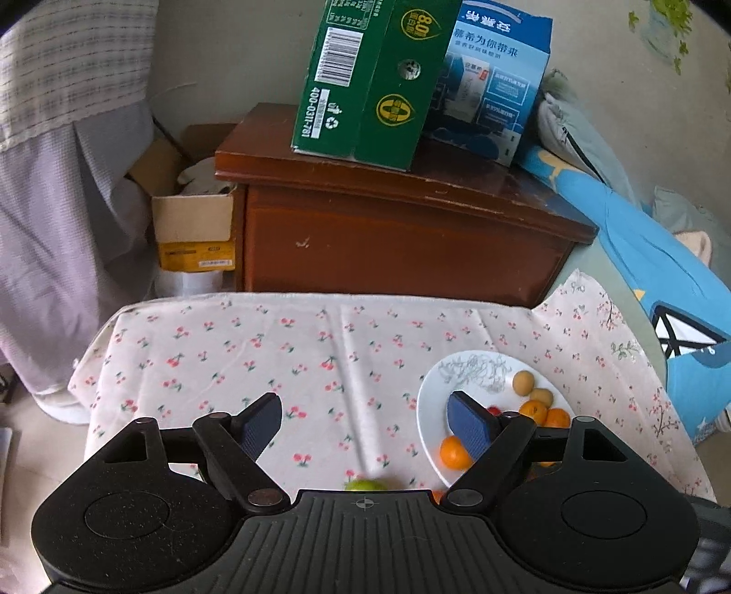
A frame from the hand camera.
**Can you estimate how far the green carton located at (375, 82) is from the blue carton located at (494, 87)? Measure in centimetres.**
Somewhere around 33.0 centimetres.

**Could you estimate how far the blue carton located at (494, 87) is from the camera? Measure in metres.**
Approximately 0.439 metres.

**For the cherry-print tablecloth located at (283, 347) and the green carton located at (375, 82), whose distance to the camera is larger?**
The cherry-print tablecloth is further.

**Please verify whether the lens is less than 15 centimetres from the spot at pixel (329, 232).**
no

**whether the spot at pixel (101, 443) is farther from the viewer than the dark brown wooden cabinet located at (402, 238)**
no

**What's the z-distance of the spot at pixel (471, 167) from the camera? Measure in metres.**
That's 0.418 metres.

